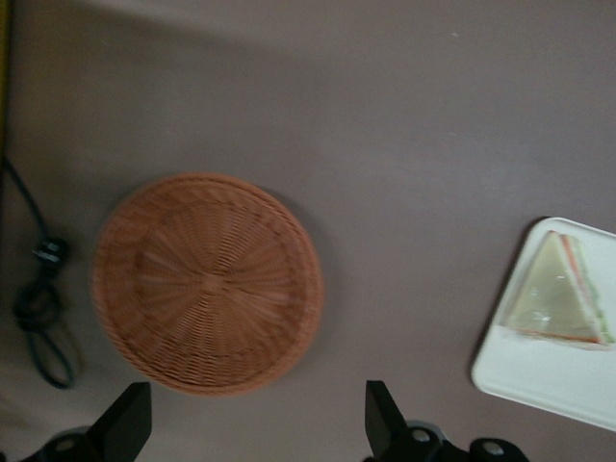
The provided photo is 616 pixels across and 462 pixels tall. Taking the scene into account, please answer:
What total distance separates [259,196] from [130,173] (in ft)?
0.630

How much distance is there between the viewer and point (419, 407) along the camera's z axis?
1.785 ft

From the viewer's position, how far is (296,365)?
53.8 cm

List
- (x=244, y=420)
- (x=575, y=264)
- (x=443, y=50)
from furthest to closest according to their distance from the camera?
(x=244, y=420) → (x=575, y=264) → (x=443, y=50)

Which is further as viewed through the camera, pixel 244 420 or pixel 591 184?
pixel 244 420

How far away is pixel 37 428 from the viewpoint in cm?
56.7

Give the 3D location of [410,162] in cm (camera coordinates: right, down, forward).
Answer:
(13.1, -9.7, 49.0)

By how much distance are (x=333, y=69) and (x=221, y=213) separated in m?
0.234

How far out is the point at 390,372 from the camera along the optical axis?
0.537 m

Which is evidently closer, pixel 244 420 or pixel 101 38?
pixel 101 38

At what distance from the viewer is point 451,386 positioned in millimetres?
537

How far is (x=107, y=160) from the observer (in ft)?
1.640

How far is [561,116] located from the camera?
1.563 ft

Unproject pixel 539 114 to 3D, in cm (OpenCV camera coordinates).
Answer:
(29.4, -15.6, 47.6)

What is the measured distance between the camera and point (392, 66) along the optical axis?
47.3 centimetres

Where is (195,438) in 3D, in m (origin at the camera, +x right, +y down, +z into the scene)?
(-0.174, 0.307, 0.562)

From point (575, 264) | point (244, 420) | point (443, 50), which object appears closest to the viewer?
point (443, 50)

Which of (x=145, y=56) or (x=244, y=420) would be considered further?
(x=244, y=420)

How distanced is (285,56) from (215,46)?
9.1 centimetres

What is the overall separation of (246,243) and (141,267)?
150mm

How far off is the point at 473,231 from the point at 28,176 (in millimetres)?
609

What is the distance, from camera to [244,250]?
500 mm

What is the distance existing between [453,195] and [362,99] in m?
0.175
